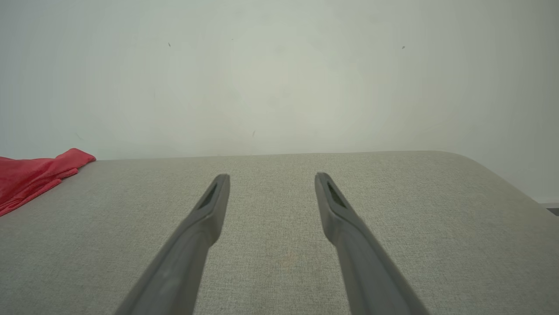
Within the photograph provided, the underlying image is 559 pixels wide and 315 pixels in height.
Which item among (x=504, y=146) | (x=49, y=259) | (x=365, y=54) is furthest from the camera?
(x=504, y=146)

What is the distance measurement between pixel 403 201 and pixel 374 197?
4.0cm

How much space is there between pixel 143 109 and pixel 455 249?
0.757m

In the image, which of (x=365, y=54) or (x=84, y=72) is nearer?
(x=365, y=54)

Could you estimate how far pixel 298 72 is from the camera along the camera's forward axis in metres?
0.536

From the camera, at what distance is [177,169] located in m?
0.442

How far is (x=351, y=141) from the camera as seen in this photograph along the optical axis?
0.608 m

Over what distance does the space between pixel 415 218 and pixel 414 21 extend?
1.495 feet

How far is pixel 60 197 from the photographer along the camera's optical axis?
0.377 meters

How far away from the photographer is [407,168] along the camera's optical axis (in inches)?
15.35

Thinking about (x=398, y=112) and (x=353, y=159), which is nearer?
(x=353, y=159)

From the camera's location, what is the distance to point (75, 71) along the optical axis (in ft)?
1.887

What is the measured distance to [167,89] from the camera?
58.2cm

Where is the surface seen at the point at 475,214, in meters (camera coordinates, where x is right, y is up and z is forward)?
(0.263, -0.055, 0.279)

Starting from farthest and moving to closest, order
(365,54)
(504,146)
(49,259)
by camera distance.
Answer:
(504,146) > (365,54) > (49,259)

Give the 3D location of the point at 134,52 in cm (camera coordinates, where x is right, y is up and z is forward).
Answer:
(-38.3, 31.6, 54.4)

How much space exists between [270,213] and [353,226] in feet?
0.752

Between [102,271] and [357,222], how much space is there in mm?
304

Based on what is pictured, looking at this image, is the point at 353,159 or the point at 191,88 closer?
the point at 353,159

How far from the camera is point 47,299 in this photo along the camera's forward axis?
21.5cm

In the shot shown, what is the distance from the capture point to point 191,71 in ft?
1.820

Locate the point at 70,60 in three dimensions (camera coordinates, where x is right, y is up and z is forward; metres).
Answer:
(-0.584, 0.316, 0.563)

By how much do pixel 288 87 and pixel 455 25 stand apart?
0.396 meters
